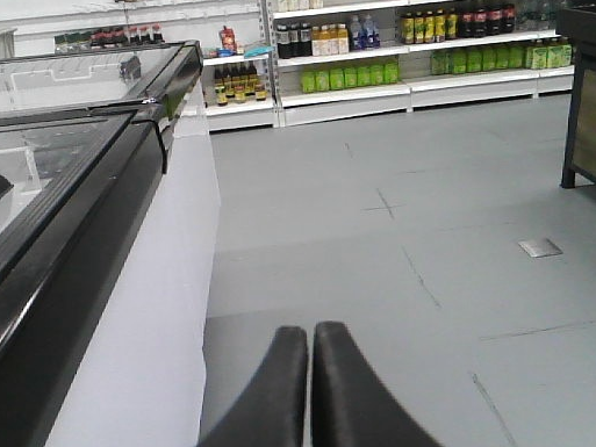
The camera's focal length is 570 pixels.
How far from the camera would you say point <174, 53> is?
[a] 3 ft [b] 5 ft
b
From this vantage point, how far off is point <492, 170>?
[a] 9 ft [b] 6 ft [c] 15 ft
a
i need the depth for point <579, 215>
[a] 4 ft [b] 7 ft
b
